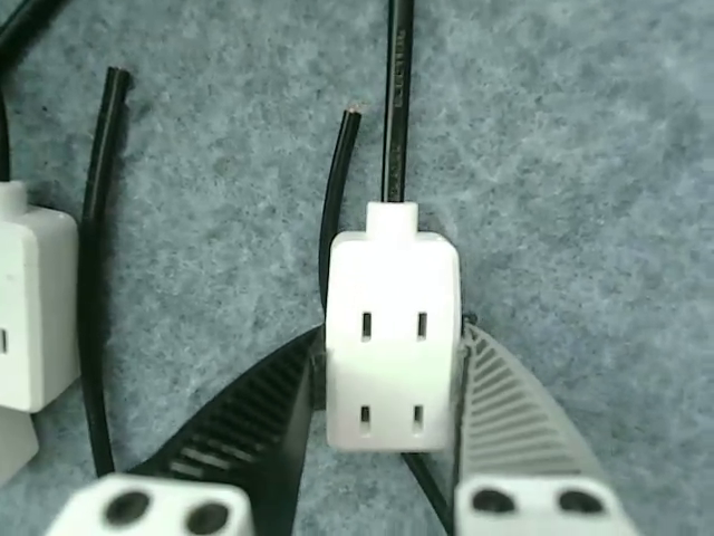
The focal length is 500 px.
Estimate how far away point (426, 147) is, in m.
0.117
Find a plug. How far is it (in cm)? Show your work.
Pixel: (393, 323)
Opposite edges: (389, 450), (396, 203)
Apparent span = √((396 - 389)² + (450 - 203)²) = 247 px
Actual span ≈ 5.7 cm
Depth = focal length · actual span / apparent span = 500 · 5.7 / 247 = 11.5 cm
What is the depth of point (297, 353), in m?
0.115
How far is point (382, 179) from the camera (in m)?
0.118
